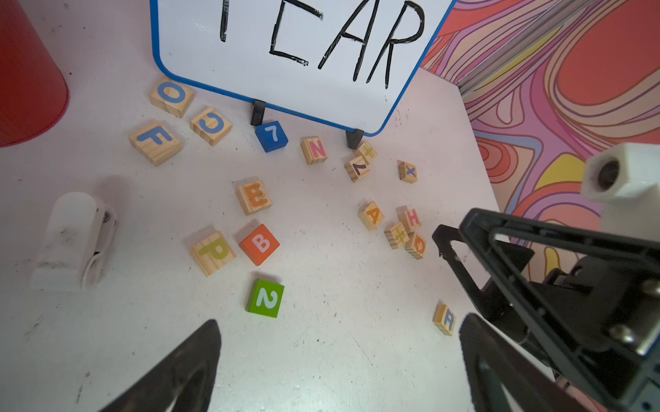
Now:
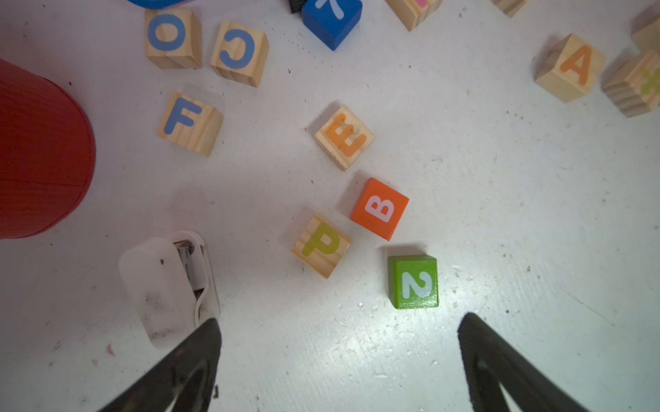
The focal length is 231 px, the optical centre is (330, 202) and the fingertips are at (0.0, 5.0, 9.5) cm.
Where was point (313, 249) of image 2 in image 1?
[207, 252]
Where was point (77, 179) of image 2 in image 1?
[30, 129]
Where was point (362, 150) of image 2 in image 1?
[262, 207]
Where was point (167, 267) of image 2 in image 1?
[97, 216]
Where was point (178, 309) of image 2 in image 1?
[84, 250]
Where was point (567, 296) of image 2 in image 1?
[351, 339]
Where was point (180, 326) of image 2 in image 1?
[76, 264]
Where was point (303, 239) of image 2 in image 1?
[203, 243]
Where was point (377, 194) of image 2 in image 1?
[262, 234]
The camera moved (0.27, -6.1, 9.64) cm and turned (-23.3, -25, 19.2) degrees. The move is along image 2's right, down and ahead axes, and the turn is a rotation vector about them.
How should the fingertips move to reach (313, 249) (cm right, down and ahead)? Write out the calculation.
Match in image 1: (207, 252)
Lens distortion: small
Without the rotation = (207, 252) rotated by (23.3, 25, -19.2) degrees = (324, 174)
Shift in y = 174 - 249 = -75 px
Pixels from centre = 174 - 202 = -28 px
Depth = (focal length × move down - pixels from centre × move ahead) / shift = (231 × (-6.1) - (-28) × 9.64) / (-75) = (-1409.1 - (-269.92)) / (-75) = -1139.18 / (-75) = 15.2 cm
Right of the camera ≈ -1.1 cm
Down from the camera ≈ 2.9 cm
From the fingertips = (right, down, depth) - fingertips = (-1.1, 2.9, 15.2) - (0.0, 5.0, 9.5) = (-1.1, -2.1, 5.7) cm
Would the fingertips close on that exact spot? no
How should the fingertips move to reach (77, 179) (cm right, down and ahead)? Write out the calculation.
Match in image 1: (30, 129)
Lens distortion: small
Without the rotation = (30, 129) rotated by (23.3, 25, -19.2) degrees = (175, 128)
Shift in x = 175 - 77 = 98 px
Pixels from centre = 175 - 330 = -155 px
Depth = (focal length × move right - pixels from centre × move ahead) / shift = (231 × 0.27 - (-155) × 9.64) / 98 = (62.37 - (-1494.2)) / 98 = 1556.57 / 98 = 15.9 cm
Right of the camera = (x - centre x) × depth / focal length = (77 - 330) × 15.9 / 231 = -17.4 cm
Down from the camera = (y - centre y) × depth / focal length = (179 - 202) × 15.9 / 231 = -1.6 cm
From the fingertips = (right, down, depth) - fingertips = (-17.4, -1.6, 15.9) - (0.0, 5.0, 9.5) = (-17.4, -6.6, 6.4) cm
Would the fingertips close on that exact spot? no
